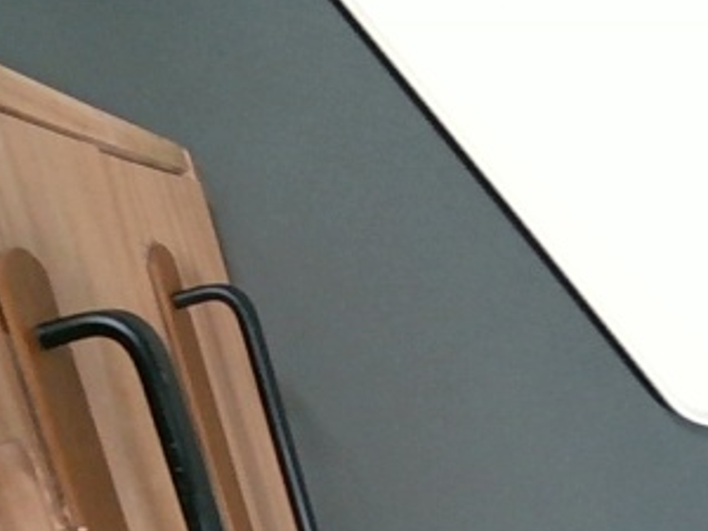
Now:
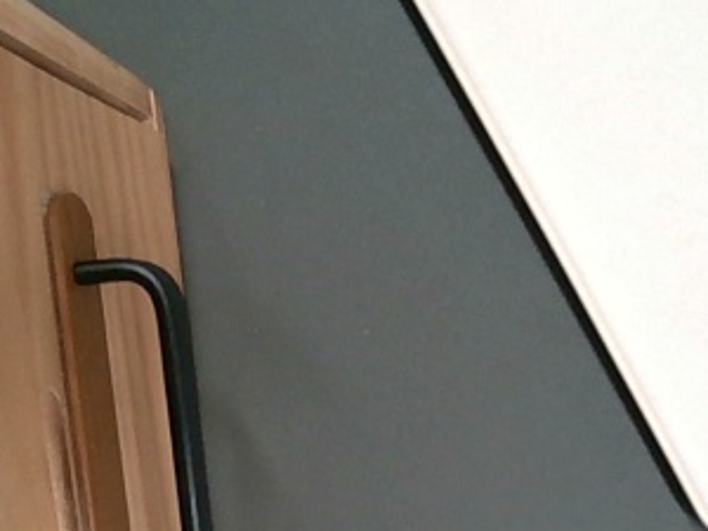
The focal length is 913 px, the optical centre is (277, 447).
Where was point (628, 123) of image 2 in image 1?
[560, 109]
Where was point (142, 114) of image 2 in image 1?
[183, 169]
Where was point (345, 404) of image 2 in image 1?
[376, 367]
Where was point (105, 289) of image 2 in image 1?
[192, 309]
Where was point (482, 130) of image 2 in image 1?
[447, 134]
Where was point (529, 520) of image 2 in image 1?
[538, 432]
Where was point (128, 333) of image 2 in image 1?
[210, 339]
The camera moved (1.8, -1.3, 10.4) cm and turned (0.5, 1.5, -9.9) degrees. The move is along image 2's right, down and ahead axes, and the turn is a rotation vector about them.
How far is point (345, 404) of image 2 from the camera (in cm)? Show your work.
Same point in image 1: (376, 367)
Lens distortion: small
Without the rotation = (376, 367) rotated by (-0.5, -1.5, 9.9) degrees = (363, 391)
Disparity in x = 363 - 345 = 18 px
Pixels from centre = 363 - 277 = 86 px
Depth = (focal length * move right - pixels from centre * move ahead) / disparity = (913 * 1.8 - 86 * 10.4) / 18 = (1643.4 - 894.4) / 18 = 749 / 18 = 41.6 cm
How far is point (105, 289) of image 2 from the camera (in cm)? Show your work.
Same point in image 1: (192, 309)
Lens distortion: small
Without the rotation = (192, 309) rotated by (-0.5, -1.5, 9.9) degrees = (192, 302)
Disparity in x = 192 - 105 = 87 px
Pixels from centre = 192 - 277 = -85 px
Depth = (focal length * move right - pixels from centre * move ahead) / disparity = (913 * 1.8 - (-85) * 10.4) / 87 = (1643.4 - (-884)) / 87 = 2527.4 / 87 = 29.1 cm
